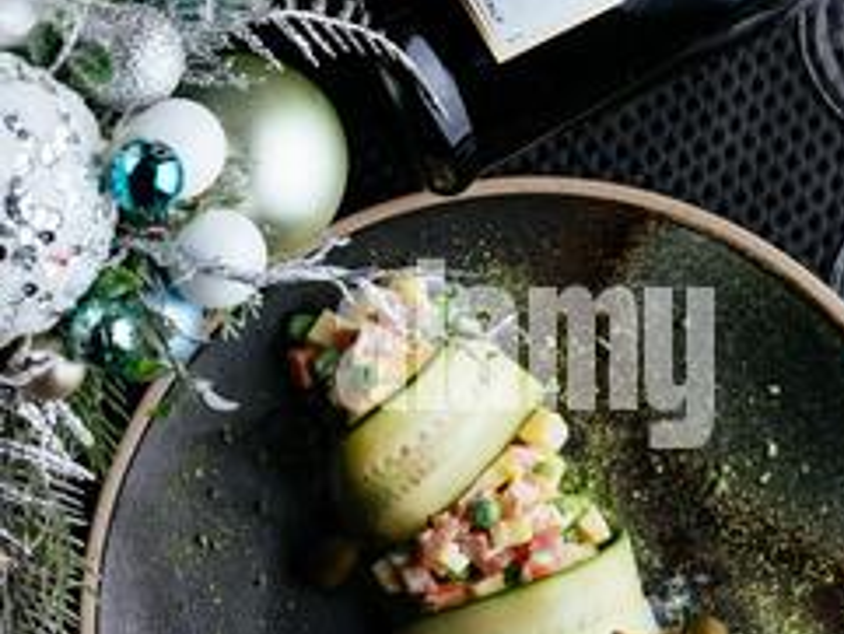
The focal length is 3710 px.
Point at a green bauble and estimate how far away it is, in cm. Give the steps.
Position in the image: (281, 155)
Edge pixels: (257, 57), (306, 246)
Span in the image = √((306 - 257)² + (246 - 57)²) = 195 px
True span ≈ 6.0 cm
Distance = focal length · true span / span in the image = 3710 · 6.0 / 195 = 114.2 cm
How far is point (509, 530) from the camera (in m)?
1.219
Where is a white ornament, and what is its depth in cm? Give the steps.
Position in the image: (183, 141)
Edge pixels: (148, 110), (222, 169)
Span in the image = √((222 - 148)² + (169 - 110)²) = 95 px
True span ≈ 2.7 cm
Distance = focal length · true span / span in the image = 3710 · 2.7 / 95 = 105.4 cm
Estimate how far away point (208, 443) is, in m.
1.222
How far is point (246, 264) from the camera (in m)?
1.070
